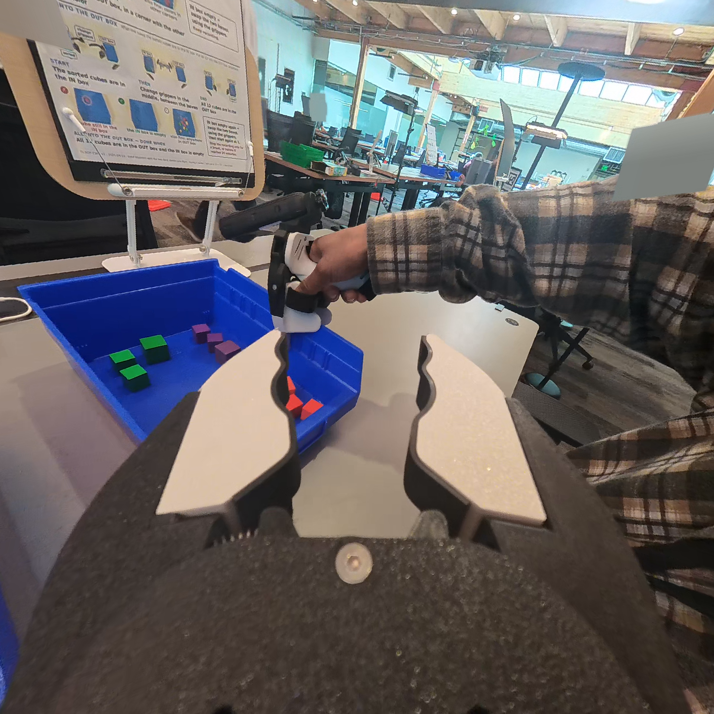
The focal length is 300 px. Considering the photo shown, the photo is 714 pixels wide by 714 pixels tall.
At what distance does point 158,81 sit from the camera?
0.418m

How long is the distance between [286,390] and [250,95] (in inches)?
25.87

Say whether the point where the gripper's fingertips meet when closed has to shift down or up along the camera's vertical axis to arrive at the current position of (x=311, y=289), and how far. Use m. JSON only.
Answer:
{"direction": "up", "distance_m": 0.066}

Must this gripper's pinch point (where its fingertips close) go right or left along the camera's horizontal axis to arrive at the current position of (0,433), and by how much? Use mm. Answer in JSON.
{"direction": "left", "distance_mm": 334}

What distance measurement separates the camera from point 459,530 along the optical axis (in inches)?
2.63

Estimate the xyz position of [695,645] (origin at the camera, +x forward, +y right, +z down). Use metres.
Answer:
(0.178, 0.202, 0.171)

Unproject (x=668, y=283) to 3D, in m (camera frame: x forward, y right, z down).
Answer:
(0.261, 0.271, -0.064)

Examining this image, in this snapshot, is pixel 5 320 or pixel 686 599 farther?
pixel 5 320

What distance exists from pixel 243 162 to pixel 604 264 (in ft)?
1.945

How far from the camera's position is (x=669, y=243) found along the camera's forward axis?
25.1 centimetres

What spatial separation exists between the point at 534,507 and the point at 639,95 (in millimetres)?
7749

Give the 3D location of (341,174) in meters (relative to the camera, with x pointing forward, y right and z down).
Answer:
(2.469, -0.130, -1.500)

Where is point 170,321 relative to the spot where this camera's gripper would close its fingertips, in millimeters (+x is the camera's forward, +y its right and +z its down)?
(286, -266, -41)

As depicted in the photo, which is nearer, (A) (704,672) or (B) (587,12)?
(A) (704,672)

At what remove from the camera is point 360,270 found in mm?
348

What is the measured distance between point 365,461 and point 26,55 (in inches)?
22.95

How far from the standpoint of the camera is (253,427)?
0.257ft

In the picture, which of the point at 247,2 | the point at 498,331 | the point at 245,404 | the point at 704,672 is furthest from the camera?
the point at 247,2

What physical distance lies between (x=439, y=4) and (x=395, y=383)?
16.850 ft

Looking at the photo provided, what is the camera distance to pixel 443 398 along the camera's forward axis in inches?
3.54

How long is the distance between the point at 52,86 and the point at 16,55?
1.20 inches

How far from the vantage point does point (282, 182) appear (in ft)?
9.789

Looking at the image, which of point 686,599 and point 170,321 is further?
point 170,321

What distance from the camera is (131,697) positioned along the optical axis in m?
0.037

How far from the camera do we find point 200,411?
83 millimetres

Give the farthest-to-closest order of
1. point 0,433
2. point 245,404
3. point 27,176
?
1. point 27,176
2. point 0,433
3. point 245,404

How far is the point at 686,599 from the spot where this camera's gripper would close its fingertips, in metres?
0.278
